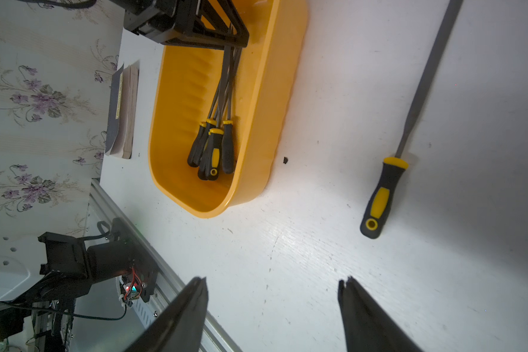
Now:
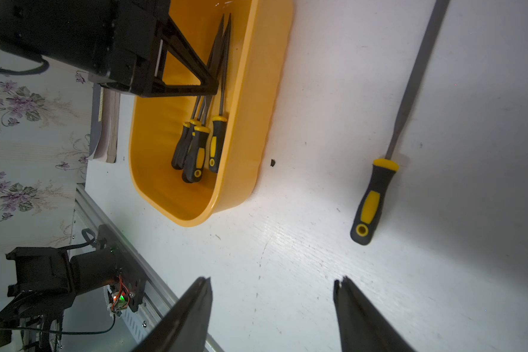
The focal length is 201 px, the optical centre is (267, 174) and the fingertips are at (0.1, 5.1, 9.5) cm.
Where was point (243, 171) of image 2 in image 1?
[256, 168]
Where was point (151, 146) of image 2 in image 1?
[168, 142]
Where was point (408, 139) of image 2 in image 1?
[418, 139]
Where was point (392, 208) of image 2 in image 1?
[401, 204]
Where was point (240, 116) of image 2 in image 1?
[257, 115]
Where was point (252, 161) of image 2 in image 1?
[265, 158]
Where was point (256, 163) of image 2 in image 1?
[269, 160]
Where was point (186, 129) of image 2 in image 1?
[202, 128]
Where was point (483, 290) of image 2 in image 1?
[488, 283]
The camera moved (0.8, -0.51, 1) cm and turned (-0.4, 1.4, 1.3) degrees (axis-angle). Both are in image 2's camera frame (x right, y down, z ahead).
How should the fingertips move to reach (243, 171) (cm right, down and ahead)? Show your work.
In image 1: (256, 168)
Lens distortion: small
Corrected for the turn = (256, 168) rotated by (0.4, -1.4, -1.3) degrees = (251, 167)
Shift in x = 251 - 243 = 8 px, too small to triangulate
Depth ≈ 18.0 cm
Right of the camera = (x - centre x) · depth / focal length = (243 - 267) · 18.0 / 201 = -2.1 cm
Down from the camera = (y - centre y) · depth / focal length = (171 - 174) · 18.0 / 201 = -0.3 cm
From the fingertips = (right, down, depth) - fingertips = (-2.1, -0.3, 18.0) - (0.1, 5.1, 9.5) = (-2.2, -5.4, 8.5) cm
Between the fingers? no
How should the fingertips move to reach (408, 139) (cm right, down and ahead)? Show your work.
In image 1: (418, 139)
Lens distortion: small
Corrected for the turn = (418, 139) rotated by (0.4, -1.4, -1.3) degrees = (410, 135)
Shift in y = 135 - 139 = -4 px, too small to triangulate
Depth ≈ 14.2 cm
Right of the camera ≈ 10.0 cm
Down from the camera ≈ -2.3 cm
From the fingertips = (right, down, depth) - fingertips = (10.0, -2.3, 14.2) - (0.1, 5.1, 9.5) = (9.9, -7.4, 4.7) cm
Between the fingers? no
